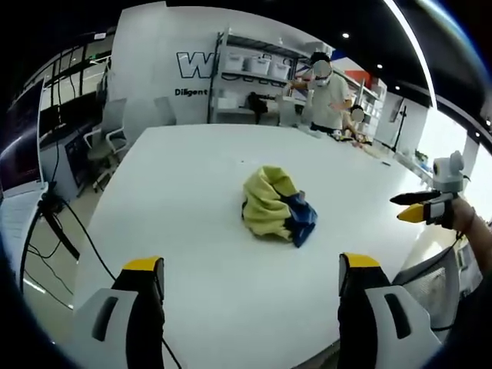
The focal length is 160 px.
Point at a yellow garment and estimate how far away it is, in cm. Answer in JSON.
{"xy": [265, 213], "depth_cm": 31.6}
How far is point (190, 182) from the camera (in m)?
0.448
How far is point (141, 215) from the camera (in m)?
0.312
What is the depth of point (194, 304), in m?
0.185
